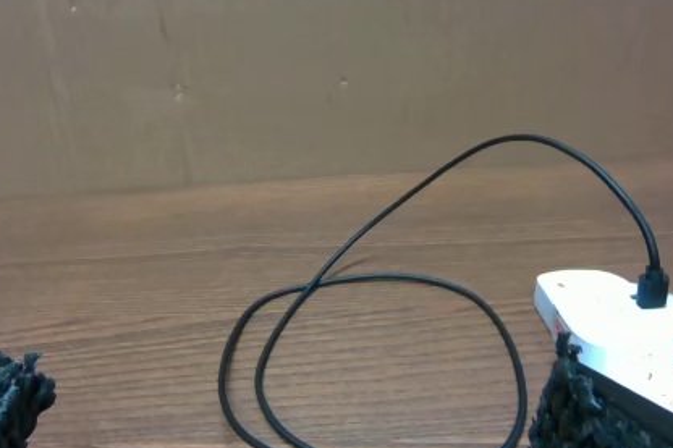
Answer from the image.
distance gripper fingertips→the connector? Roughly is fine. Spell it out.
Twenty-seven centimetres.
